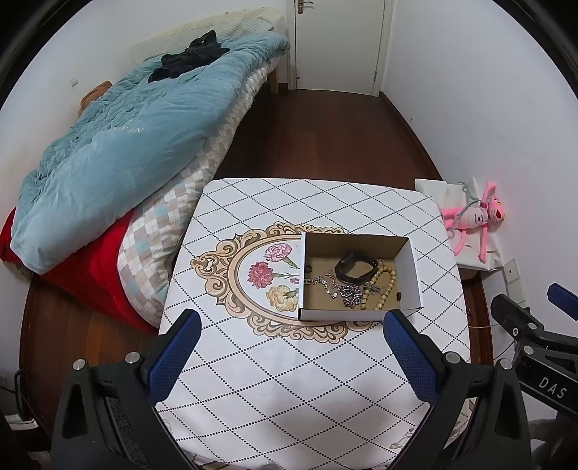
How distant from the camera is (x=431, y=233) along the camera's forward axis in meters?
0.41

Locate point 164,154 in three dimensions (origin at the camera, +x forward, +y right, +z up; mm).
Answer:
(401, -278, 201)

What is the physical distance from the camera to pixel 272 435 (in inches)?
9.22

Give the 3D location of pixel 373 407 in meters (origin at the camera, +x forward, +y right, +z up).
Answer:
(0.251, 0.124, -0.244)

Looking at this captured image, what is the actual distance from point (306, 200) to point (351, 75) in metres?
2.01

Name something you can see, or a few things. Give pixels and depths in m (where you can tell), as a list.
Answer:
- pink plush toy (473, 217): 0.647 m
- beige bead strand (387, 291)
- patterned table (289, 380): 0.282 m
- blue quilt (119, 145): 0.332 m
- tangled silver chain (343, 289)
- black wristband (356, 266): 0.371 m

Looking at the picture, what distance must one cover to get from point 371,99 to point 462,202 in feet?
5.20

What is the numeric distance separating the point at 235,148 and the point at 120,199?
1075mm

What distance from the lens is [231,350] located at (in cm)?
30.5

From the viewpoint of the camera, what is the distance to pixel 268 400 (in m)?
0.27

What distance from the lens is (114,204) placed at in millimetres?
328

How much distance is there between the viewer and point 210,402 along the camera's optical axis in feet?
0.85

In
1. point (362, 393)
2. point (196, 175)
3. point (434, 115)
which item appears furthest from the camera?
point (434, 115)

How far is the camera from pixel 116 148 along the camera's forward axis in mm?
328

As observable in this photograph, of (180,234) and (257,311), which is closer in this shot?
(257,311)

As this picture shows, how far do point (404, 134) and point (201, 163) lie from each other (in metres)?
1.57

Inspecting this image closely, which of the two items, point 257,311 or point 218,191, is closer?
point 257,311

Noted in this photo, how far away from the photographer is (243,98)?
2.589ft
